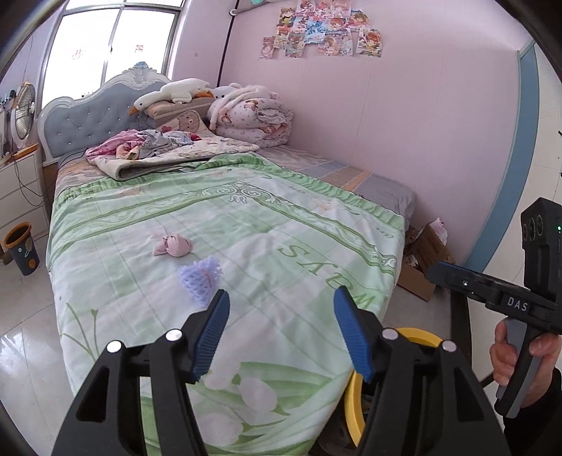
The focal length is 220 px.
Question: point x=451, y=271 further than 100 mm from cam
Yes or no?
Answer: Yes.

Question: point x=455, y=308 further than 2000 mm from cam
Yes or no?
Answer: No.

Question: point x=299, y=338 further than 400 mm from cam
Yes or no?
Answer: No.

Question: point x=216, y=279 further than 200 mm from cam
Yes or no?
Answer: Yes.

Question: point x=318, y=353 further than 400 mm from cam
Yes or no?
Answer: No.

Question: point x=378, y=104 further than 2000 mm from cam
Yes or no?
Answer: No.

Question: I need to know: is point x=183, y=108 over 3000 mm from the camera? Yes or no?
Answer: No.

